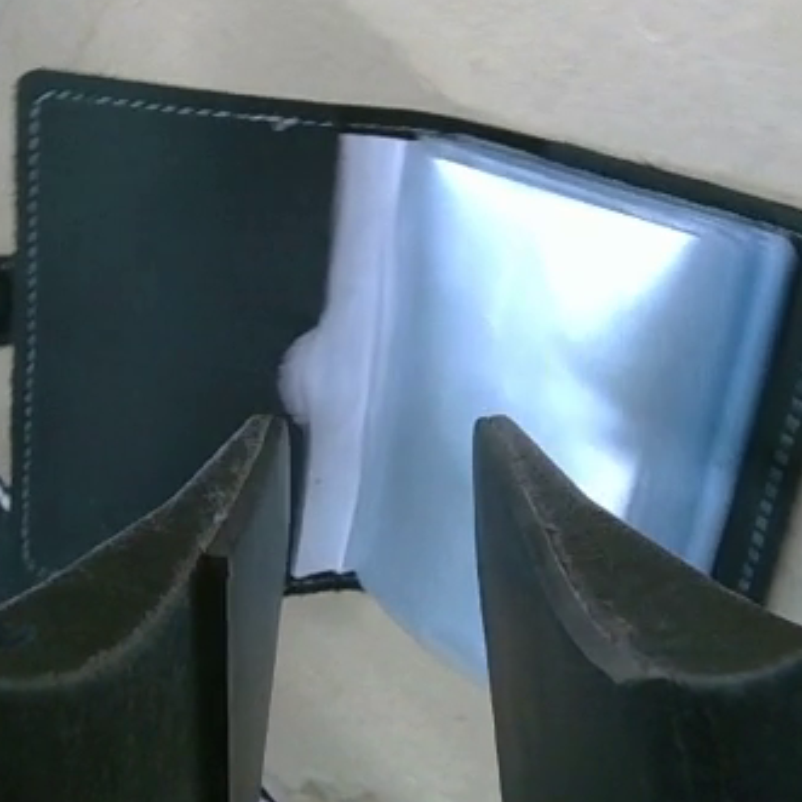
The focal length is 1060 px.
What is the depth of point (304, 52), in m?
0.22
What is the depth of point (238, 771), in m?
0.09
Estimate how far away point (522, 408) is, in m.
0.19
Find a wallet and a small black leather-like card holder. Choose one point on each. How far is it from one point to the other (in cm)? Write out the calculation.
Wallet: pixel (381, 275), depth ≈ 20.5 cm
Small black leather-like card holder: pixel (175, 178), depth ≈ 19.1 cm
Offset across the image ≈ 4.1 cm
Depth offset = 20.5 - 19.1 = 1.4 cm
Straight-line distance = sqrt(offset across the image^2 + depth offset^2) = sqrt(4.1^2 + 1.4^2) = 4.3 cm
